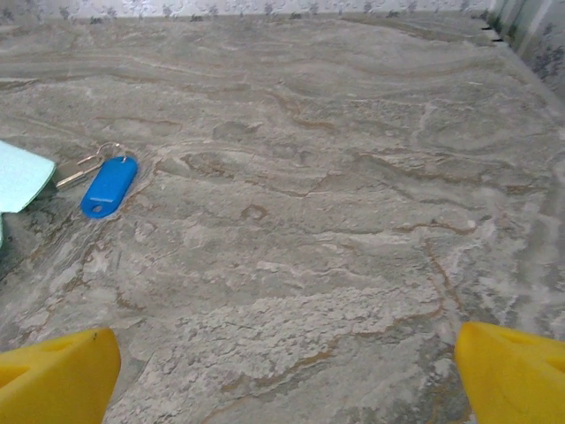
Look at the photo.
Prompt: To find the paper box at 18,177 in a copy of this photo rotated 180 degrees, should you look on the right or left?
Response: right

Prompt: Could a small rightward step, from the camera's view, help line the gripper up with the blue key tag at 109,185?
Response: no

